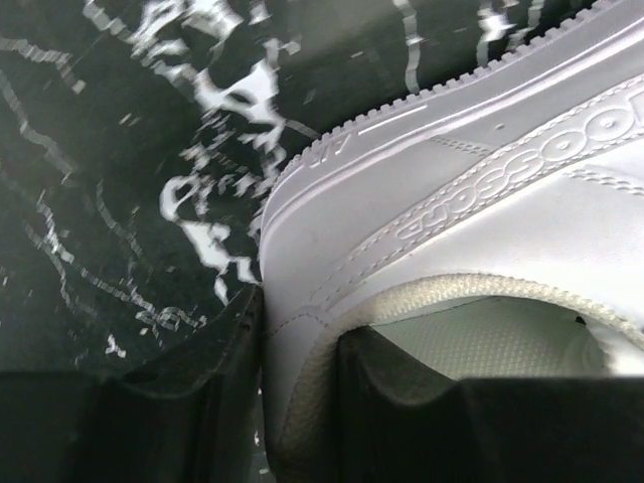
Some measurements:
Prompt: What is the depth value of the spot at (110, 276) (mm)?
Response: 194 mm

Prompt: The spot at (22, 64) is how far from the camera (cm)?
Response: 14.0 cm

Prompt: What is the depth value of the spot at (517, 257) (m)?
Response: 0.099 m

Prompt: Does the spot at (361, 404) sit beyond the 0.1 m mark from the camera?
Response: No

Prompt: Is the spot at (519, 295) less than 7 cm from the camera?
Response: No

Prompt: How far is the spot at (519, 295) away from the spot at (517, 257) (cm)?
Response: 0.8 cm

